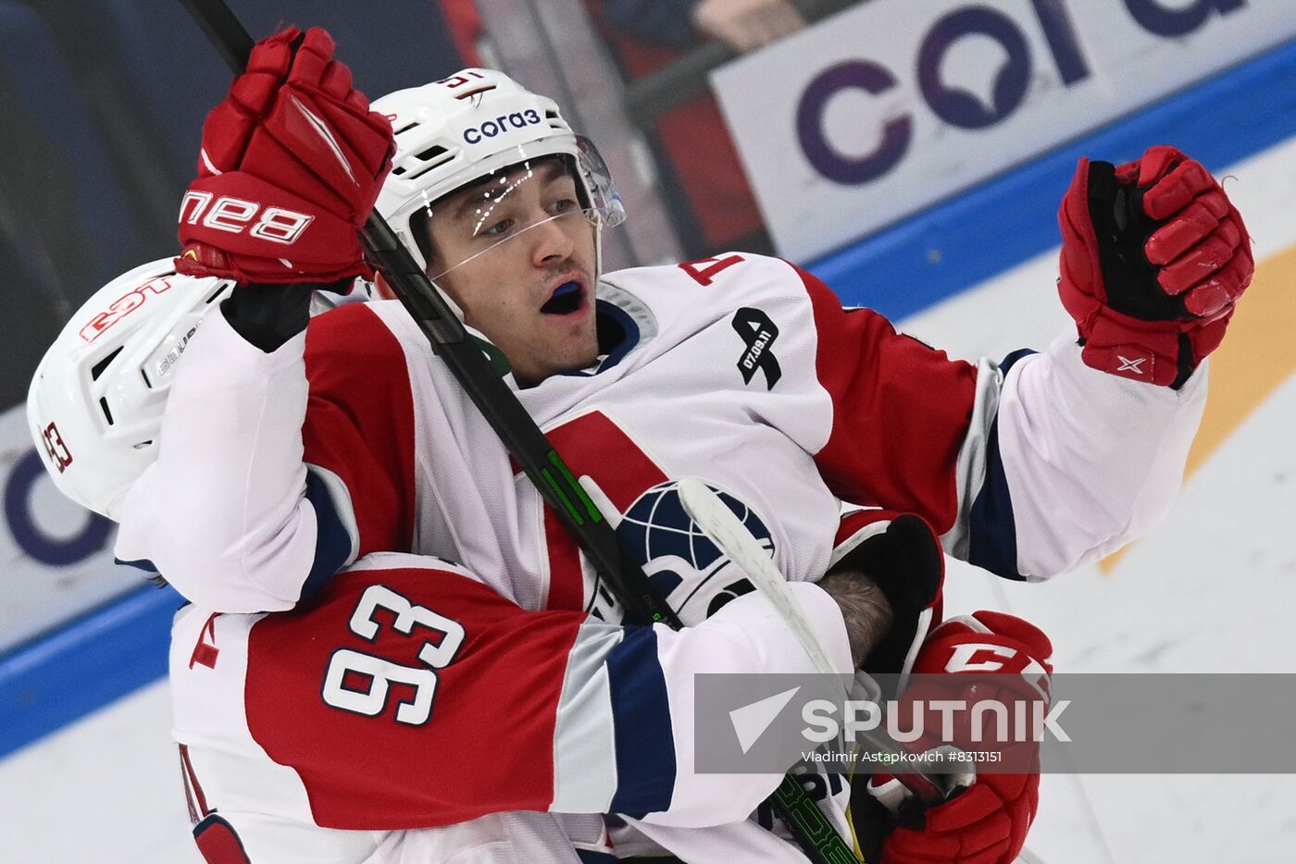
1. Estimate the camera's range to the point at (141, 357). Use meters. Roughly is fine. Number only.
2.3
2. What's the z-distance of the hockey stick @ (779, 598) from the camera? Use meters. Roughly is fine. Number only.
2.3
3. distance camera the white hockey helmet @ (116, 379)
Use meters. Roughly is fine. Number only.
2.3
